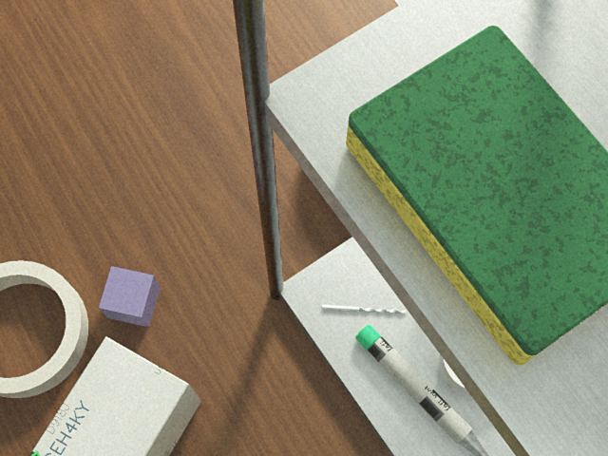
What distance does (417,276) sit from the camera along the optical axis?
13.17 inches

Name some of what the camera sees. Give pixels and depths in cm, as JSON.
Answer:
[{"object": "marker", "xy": [419, 389], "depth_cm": 60.8}]

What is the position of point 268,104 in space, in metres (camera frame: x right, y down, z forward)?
(-0.015, -0.050, 0.358)

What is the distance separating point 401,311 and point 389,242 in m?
0.307

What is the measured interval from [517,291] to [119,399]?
1.081ft

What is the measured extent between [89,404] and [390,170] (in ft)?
1.049

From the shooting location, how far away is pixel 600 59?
14.40 inches

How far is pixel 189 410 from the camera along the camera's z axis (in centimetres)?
61.1

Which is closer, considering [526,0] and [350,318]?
[526,0]

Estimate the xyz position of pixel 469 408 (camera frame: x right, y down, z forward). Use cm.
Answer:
(11.7, 12.7, 61.9)

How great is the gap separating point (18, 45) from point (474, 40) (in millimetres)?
504

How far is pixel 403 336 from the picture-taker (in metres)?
0.635

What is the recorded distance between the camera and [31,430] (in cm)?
63.0

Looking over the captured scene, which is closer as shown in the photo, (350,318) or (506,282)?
(506,282)

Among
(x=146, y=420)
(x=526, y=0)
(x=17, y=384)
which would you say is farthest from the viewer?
(x=17, y=384)

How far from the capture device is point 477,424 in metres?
0.615

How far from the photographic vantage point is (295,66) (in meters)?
0.728

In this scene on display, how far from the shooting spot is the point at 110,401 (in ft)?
1.834
